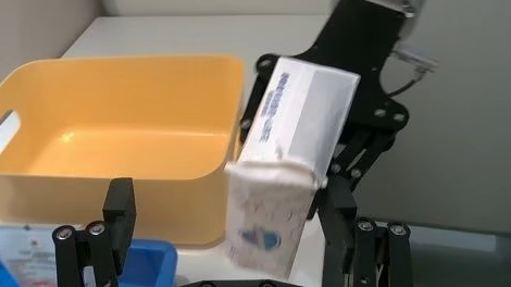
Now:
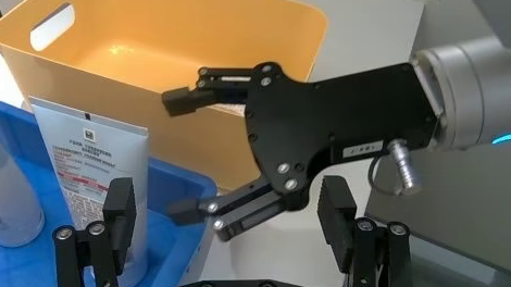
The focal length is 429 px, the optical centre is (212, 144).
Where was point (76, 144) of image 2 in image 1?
[25, 252]
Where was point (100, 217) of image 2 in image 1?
out of view
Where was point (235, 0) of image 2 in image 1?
[160, 68]
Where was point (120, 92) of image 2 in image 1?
[68, 186]
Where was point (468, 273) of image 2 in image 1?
[471, 246]
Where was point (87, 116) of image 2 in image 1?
[27, 228]
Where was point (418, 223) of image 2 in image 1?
[408, 212]
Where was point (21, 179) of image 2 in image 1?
out of view
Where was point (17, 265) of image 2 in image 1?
out of view
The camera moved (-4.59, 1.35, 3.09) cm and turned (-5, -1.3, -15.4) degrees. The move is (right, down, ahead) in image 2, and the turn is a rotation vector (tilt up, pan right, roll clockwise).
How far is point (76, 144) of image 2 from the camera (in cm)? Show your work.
Same point in image 1: (25, 252)
Lens distortion: small
Corrected for the turn = (25, 252) rotated by (5, 1.3, 15.4) degrees = (22, 162)
Disparity in x = 22 - 76 = -54 px
Pixels from centre = 22 - 212 = -190 px
Depth = (focal length * move right - pixels from centre * move ahead) / disparity = (429 * (-4.59) - (-190) * 3.09) / (-54) = (-1969.11 - (-587.1)) / (-54) = -1382.01 / (-54) = 25.6 cm
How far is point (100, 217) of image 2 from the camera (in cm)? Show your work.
Same point in image 1: out of view, so can't triangulate
Depth ~ 28.5 cm
